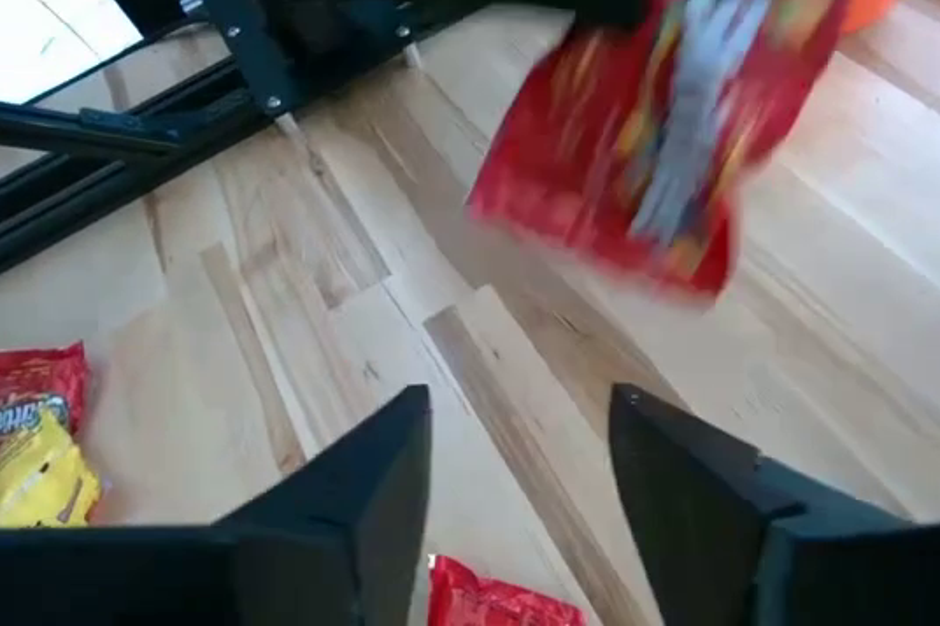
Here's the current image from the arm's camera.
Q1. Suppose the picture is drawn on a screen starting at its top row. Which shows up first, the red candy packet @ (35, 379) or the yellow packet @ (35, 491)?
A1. the red candy packet

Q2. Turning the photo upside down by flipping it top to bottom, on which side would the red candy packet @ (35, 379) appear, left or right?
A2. left

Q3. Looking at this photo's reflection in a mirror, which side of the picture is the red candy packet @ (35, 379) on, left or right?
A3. right

